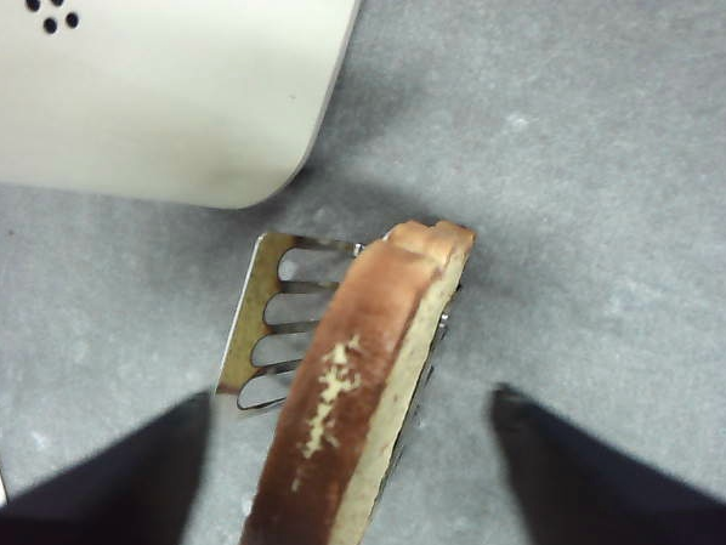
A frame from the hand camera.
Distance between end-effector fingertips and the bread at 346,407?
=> 2.8 cm
